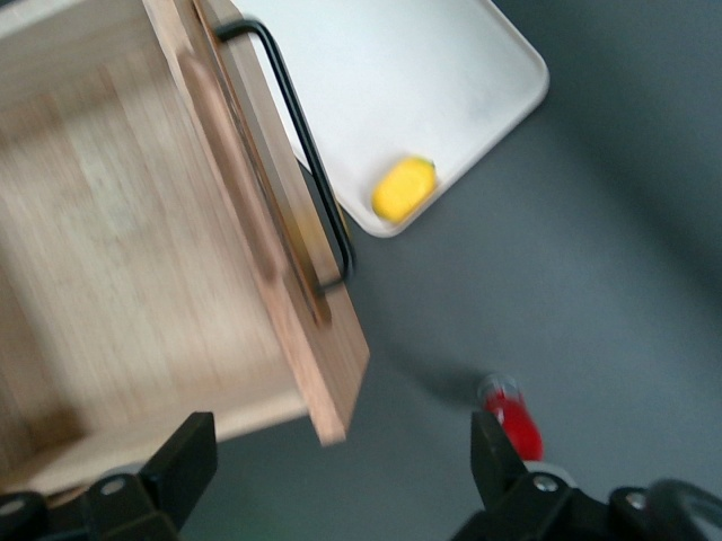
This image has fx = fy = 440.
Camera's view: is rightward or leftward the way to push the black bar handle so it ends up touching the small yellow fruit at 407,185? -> Rightward
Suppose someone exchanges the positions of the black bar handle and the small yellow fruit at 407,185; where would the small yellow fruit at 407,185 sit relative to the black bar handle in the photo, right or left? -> Left
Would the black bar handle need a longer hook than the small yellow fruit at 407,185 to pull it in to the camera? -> No
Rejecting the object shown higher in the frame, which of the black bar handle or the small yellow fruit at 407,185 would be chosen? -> The small yellow fruit
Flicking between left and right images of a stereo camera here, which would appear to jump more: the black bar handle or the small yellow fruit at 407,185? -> The black bar handle
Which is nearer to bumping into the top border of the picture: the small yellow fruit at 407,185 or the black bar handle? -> The black bar handle
